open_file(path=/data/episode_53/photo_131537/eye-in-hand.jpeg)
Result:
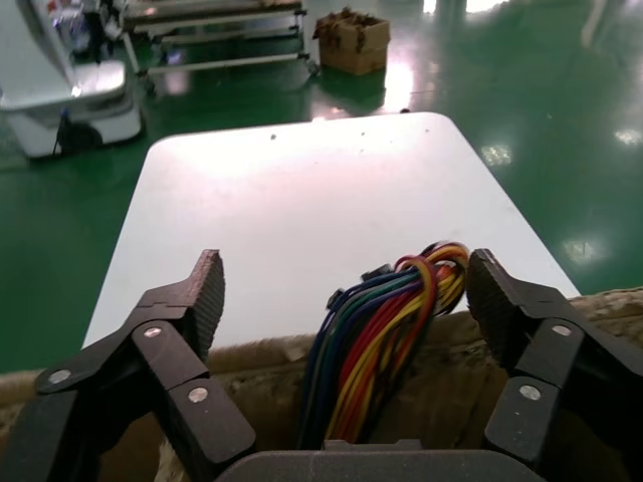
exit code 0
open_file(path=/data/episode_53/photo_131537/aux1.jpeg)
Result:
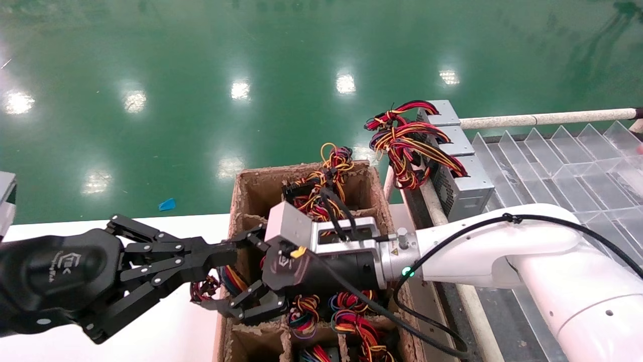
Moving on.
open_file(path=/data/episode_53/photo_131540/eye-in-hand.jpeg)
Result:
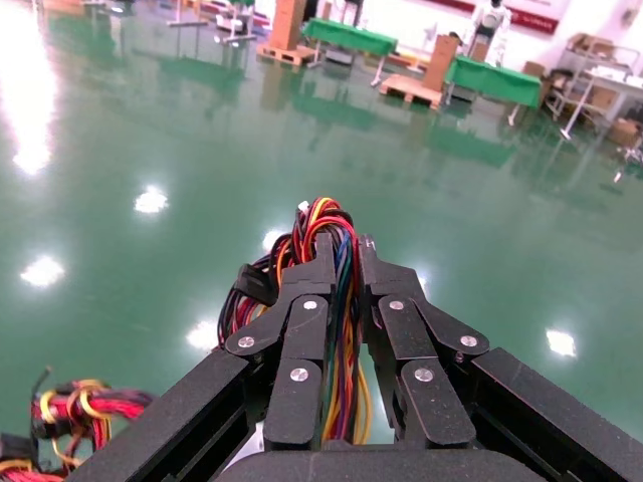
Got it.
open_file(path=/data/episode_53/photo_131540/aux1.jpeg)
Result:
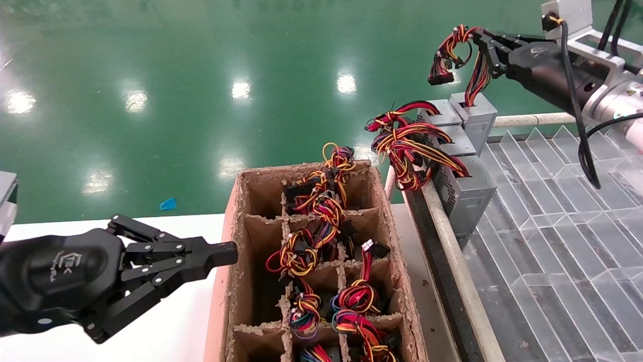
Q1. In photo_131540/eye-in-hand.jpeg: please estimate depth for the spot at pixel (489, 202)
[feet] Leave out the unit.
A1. 12.5

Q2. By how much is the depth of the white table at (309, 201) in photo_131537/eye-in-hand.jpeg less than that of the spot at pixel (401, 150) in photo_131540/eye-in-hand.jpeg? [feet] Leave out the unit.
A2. 12.1

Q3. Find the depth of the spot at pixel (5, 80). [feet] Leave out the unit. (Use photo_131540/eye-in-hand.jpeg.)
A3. 10.8

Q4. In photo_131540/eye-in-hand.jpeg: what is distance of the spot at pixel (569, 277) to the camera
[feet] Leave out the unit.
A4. 9.8

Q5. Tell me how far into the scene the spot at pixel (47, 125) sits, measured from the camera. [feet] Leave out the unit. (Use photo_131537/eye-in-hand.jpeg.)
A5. 6.7

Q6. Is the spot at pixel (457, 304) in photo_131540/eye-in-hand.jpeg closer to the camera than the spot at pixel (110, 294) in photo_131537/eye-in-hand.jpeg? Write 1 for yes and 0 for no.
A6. 0

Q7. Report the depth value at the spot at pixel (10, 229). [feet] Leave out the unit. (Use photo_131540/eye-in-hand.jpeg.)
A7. 6.3

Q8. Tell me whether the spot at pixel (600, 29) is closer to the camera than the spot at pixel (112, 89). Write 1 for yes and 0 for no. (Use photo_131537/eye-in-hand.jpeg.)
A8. 0

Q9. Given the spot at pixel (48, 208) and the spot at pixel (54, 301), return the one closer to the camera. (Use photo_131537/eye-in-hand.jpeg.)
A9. spot at pixel (54, 301)

